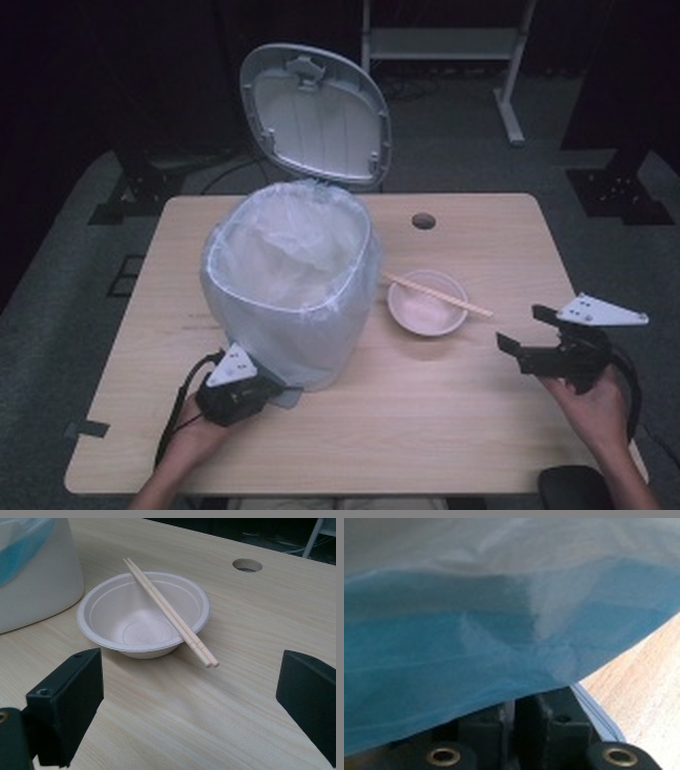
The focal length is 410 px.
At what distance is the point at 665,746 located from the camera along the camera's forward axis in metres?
0.126

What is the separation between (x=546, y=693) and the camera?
0.084m

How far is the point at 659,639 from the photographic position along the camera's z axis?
0.154 metres

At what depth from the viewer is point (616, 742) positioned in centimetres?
7.4

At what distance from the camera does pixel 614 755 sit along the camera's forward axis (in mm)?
72

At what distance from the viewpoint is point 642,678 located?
142mm

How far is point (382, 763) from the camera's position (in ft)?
0.289

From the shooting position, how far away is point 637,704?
13.4cm

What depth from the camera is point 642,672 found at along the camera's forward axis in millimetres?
144
